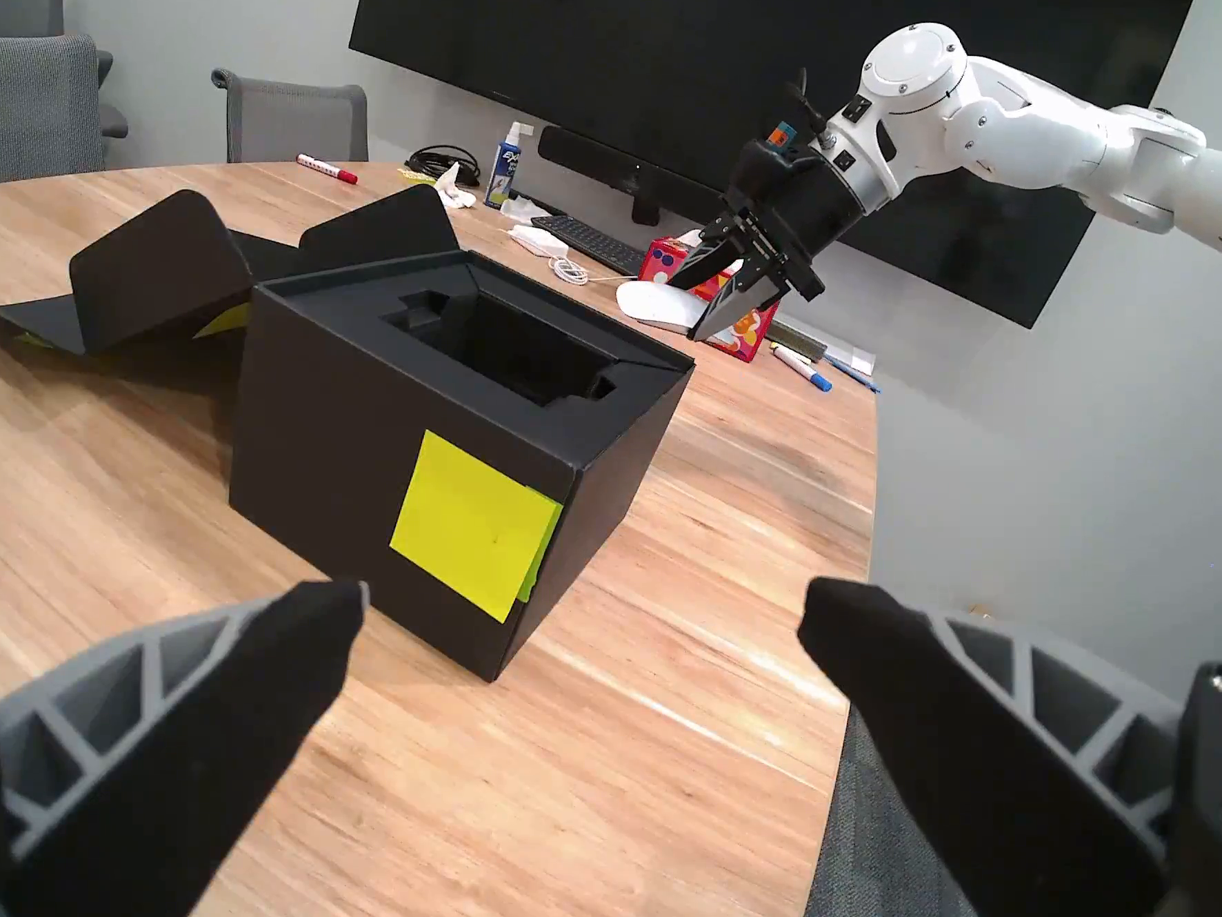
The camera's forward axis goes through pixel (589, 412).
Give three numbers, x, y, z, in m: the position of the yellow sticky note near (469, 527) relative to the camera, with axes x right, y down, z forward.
(-0.064, 0.062, 0.354)

